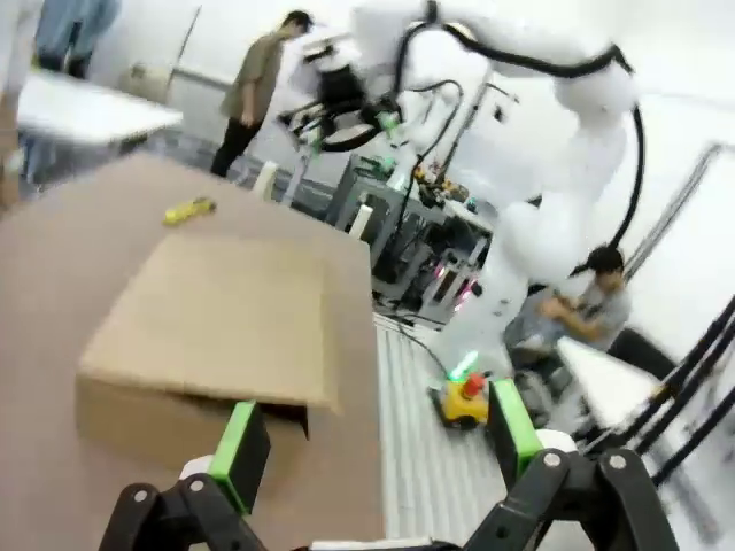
In camera coordinates, the yellow knife located at [190, 211] has a depth of 2.2 ft.
The estimated depth of the brown table located at [69, 254] from the camera is 1.4 ft.
In camera coordinates, the box located at [206, 334] has a depth of 1.0 ft.
The range from the camera to the surface at [659, 226] is 7.9 ft.
The surface at [543, 127] sits 11.0 ft from the camera.
The camera is separated from the surface at [683, 80] by 7.8 ft.
From where the picture was taken, the surface at [374, 200] is about 8.4 ft away.
Looking through the camera, the surface at [648, 110] is about 9.0 ft away.
